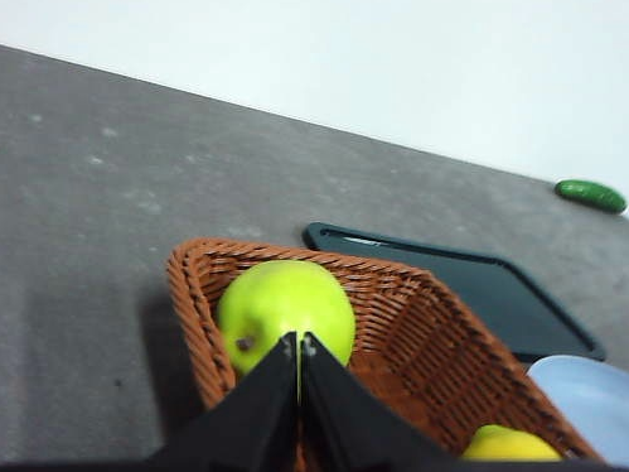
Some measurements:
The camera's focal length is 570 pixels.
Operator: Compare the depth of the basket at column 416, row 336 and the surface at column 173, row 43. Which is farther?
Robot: The surface at column 173, row 43
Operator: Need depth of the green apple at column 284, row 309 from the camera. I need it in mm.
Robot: 263 mm
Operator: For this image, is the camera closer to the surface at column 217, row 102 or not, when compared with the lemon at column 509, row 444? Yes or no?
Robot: No
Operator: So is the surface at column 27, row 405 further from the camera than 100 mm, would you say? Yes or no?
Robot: Yes
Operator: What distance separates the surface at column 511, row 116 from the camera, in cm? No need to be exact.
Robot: 98 cm
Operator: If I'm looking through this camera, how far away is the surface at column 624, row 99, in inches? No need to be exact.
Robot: 40 in
